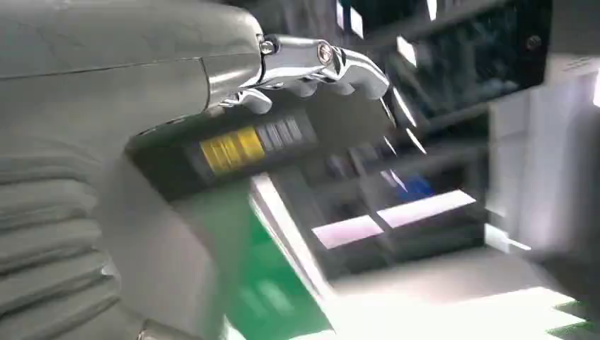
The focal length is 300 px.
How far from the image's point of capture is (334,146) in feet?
1.481

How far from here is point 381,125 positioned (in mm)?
438

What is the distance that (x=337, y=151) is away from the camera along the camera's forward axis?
0.456 meters

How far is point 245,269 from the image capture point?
2.376 ft

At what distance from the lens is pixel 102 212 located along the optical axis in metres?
0.393

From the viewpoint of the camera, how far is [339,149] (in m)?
0.454

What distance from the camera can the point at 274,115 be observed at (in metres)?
0.426

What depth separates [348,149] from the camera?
45.6cm

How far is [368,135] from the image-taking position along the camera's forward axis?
0.445 meters
